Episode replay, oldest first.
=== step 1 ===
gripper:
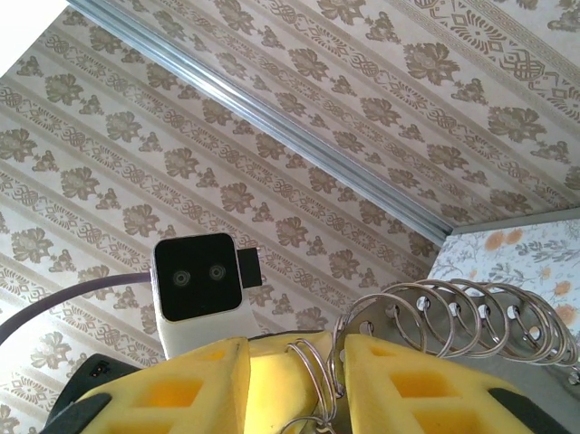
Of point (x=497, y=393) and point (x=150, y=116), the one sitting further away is point (x=150, y=116).
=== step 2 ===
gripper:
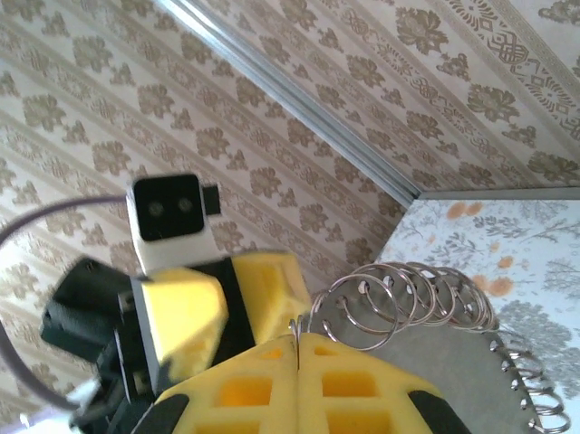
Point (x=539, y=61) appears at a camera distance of 0.363 m.
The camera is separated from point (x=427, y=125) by 0.588 m.
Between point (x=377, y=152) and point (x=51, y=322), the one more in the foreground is point (x=51, y=322).
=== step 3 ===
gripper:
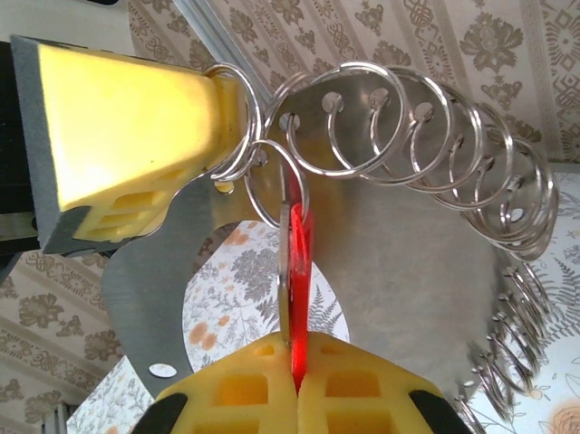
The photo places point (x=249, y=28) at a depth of 0.656 m.
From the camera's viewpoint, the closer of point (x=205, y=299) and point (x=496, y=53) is point (x=496, y=53).
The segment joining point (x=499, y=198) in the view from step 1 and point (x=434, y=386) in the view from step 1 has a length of 0.633 m.
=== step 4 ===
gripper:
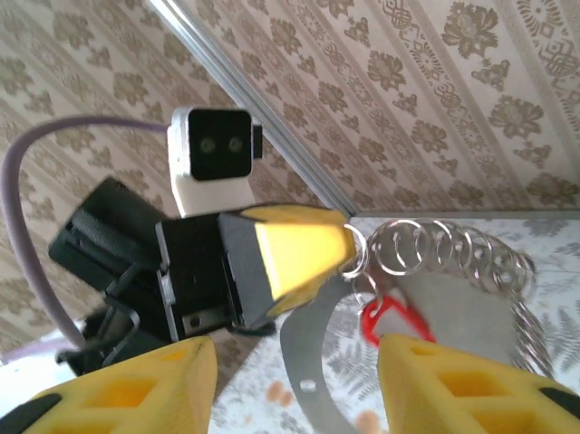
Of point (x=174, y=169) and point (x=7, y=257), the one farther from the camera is point (x=7, y=257).
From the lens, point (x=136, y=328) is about 0.250 m away.
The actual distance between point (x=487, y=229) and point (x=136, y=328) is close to 0.546 m.
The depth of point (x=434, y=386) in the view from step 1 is 0.071 m.
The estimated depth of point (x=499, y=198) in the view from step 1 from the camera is 0.607 m.
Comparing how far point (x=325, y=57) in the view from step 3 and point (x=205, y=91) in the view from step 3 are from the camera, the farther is point (x=325, y=57) in the view from step 3.
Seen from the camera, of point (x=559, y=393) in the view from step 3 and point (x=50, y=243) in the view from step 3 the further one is point (x=559, y=393) in the view from step 3.
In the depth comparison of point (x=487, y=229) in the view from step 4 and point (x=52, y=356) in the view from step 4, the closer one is point (x=52, y=356) in the view from step 4.
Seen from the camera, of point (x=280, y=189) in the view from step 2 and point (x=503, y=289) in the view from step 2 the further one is point (x=280, y=189) in the view from step 2.
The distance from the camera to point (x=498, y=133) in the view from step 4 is 0.504 m.
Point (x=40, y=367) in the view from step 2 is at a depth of 0.662 m.
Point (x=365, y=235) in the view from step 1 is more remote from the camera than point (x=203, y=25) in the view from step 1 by 0.180 m.
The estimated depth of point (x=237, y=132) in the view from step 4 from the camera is 0.210 m.
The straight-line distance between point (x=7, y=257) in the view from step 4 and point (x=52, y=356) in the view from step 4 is 0.483 m.
